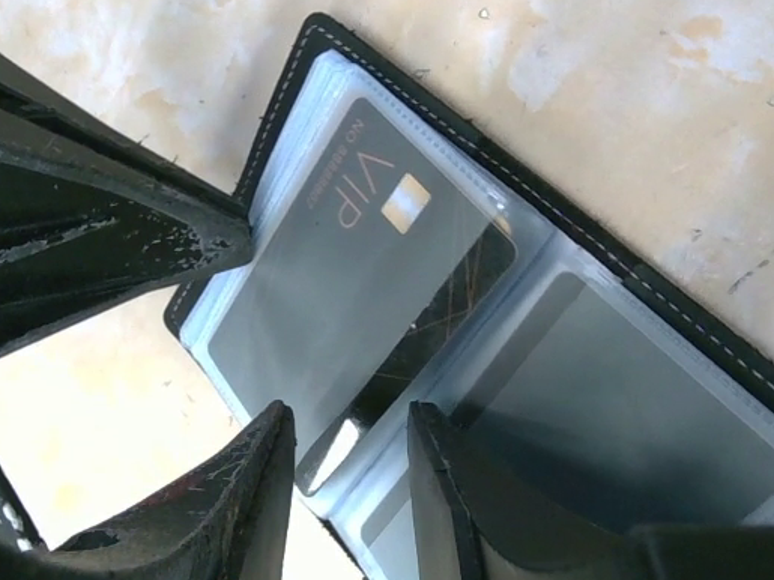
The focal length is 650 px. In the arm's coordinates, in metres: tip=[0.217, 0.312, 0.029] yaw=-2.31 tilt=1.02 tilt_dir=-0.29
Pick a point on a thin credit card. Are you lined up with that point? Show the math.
Thin credit card: at (382, 260)
Spot straight below the gripper: (374, 410)
Error right in the picture ≈ 0.003 m
Error up in the picture ≈ 0.035 m
Picture right, in the arm's axes = (cos(yaw), sin(yaw)) = (cos(-2.31), sin(-2.31)) = (-0.674, -0.739)
Picture up, in the arm's axes = (-sin(yaw), cos(yaw)) = (0.739, -0.674)
Move = error right × picture right + error up × picture up = 0.003 × (-0.674, -0.739) + 0.035 × (0.739, -0.674) = (0.024, -0.026) m
Goal = tip + move = (0.217, 0.312) + (0.024, -0.026) = (0.241, 0.286) m
Length of the move = √(0.024² + (-0.026)²) = 0.035 m
Lined up (within 0.02 m)? 0.035 ≥ 0.02, so no
